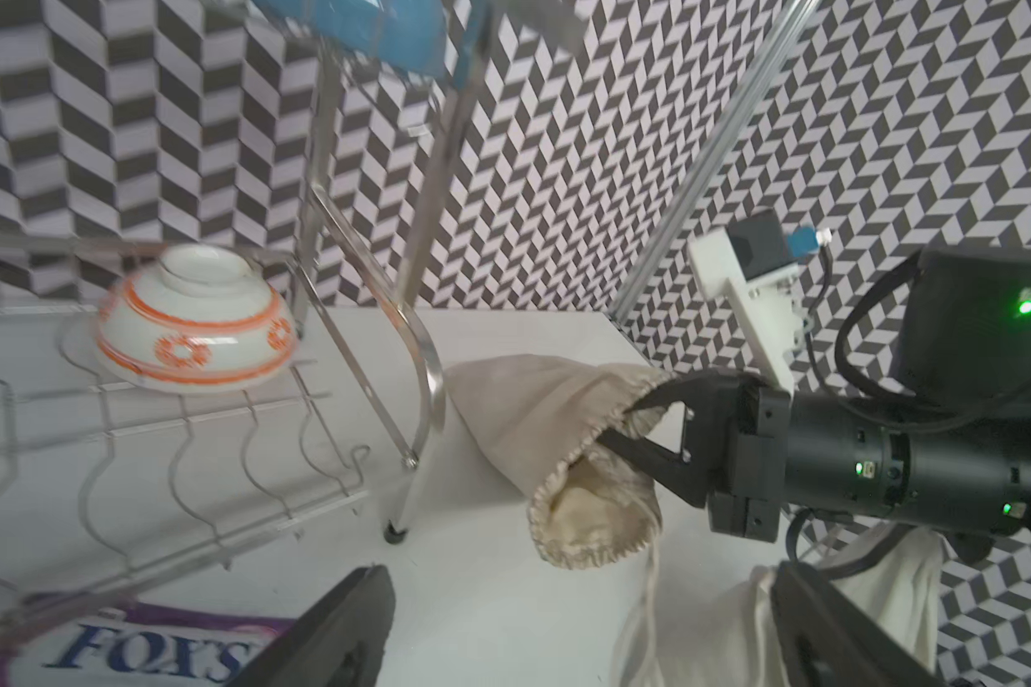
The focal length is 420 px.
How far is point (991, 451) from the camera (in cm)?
18.5
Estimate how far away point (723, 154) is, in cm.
70.8
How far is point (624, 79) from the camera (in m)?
0.538
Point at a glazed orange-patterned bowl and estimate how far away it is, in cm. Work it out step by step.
Location: (194, 323)
Edges: (195, 244), (195, 393)
Size in pixels = 393 - 244 = 149 px
True size ≈ 9.4 cm
Distance = focal length × true size / size in pixels = 420 × 9.4 / 149 = 26.5 cm
